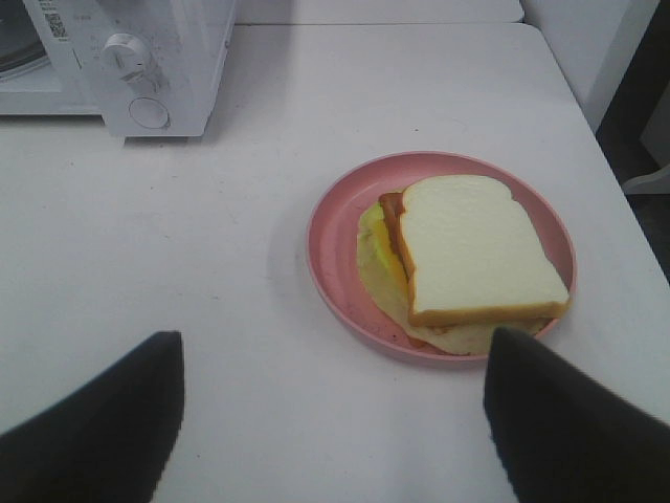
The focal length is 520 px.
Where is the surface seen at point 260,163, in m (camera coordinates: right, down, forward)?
(-0.075, -0.067, 0.520)

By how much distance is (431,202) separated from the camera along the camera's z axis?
0.41 metres

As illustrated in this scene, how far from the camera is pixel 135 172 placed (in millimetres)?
513

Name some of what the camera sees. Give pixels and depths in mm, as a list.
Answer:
- plate (332, 241): 443 mm

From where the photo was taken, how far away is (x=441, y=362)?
1.178 ft

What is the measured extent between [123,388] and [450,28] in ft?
2.26

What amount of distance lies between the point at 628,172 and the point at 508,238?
1148 millimetres

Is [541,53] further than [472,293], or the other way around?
[541,53]

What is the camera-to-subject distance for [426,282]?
363 mm

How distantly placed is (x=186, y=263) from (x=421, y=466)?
0.796 ft

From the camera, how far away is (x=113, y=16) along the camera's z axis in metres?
0.42

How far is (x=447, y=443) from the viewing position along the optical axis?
1.129ft

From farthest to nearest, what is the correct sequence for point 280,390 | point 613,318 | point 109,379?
point 613,318, point 280,390, point 109,379

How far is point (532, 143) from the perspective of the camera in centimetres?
53.9

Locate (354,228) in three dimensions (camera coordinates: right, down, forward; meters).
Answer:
(0.017, -0.002, 0.452)

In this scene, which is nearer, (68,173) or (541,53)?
(68,173)

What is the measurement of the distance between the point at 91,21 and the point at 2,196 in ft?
0.62

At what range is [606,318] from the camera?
405mm
